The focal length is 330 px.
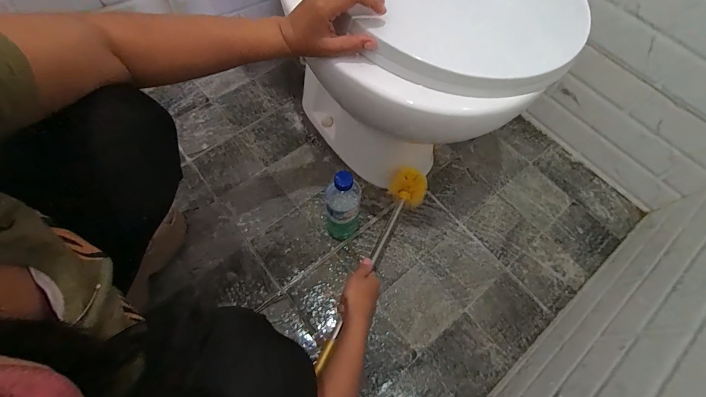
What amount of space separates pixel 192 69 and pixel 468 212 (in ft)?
2.067

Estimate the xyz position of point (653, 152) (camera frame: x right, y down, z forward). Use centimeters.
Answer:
(64.5, -10.0, 70.3)

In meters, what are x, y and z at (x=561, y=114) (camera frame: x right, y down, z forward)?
(0.515, -0.207, 0.808)

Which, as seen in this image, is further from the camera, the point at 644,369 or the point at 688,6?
the point at 688,6

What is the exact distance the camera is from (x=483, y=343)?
0.651m

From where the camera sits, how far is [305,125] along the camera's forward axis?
2.847ft

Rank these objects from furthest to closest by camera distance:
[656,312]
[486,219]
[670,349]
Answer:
1. [486,219]
2. [656,312]
3. [670,349]

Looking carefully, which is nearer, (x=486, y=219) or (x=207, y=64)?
(x=207, y=64)

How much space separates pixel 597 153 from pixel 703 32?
297 mm

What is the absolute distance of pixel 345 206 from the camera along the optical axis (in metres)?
0.631

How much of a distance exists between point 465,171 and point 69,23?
76.1 centimetres

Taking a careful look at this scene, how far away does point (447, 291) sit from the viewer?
68.8 cm

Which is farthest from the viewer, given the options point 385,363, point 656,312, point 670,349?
point 385,363

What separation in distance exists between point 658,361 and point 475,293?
0.341 meters

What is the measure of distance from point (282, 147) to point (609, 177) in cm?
81.4

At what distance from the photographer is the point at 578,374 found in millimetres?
450

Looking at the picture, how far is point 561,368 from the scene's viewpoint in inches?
19.45

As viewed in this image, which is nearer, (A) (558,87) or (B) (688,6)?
(B) (688,6)

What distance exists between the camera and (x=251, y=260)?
0.706 metres

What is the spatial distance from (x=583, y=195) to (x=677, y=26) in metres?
0.373

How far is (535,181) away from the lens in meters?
0.823

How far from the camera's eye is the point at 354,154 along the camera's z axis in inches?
32.14

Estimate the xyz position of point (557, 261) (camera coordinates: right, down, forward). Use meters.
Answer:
(0.458, 0.142, 0.732)
